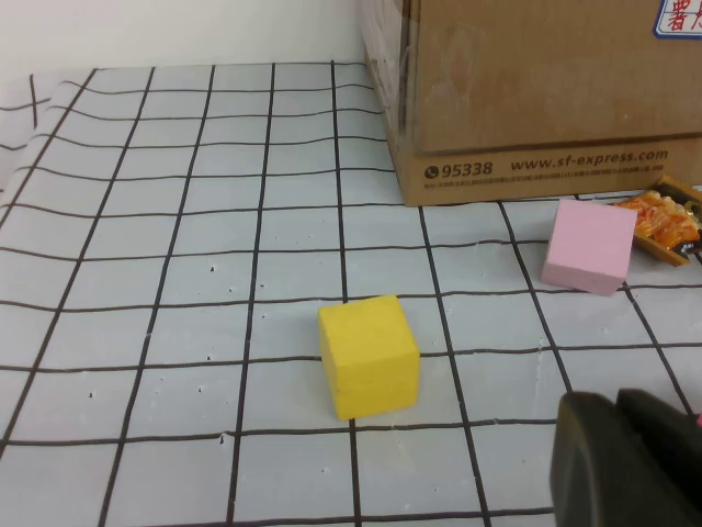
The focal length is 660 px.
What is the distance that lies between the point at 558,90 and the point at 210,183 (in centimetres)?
21.4

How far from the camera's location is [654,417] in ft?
0.324

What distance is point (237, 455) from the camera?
27.2 cm

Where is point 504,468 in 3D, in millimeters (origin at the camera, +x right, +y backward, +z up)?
(62, -265, -78)

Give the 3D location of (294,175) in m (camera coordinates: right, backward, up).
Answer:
(-0.034, -0.427, 0.063)

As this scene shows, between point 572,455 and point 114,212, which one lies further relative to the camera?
point 114,212

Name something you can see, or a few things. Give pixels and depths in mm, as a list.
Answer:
- yellow cube [369, 355]: 267 mm

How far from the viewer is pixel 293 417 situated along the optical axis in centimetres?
28.6

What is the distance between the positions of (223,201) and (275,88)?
152 mm

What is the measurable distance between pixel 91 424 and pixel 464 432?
158 millimetres

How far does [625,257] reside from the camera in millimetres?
328

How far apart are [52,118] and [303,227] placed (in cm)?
22.5

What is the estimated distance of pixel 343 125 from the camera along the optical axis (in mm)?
474

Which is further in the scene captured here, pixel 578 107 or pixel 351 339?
pixel 578 107

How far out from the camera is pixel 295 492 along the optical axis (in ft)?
0.849

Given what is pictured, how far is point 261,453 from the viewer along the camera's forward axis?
10.71 inches

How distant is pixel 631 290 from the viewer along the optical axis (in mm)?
343

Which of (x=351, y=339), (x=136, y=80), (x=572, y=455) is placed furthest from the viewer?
(x=136, y=80)
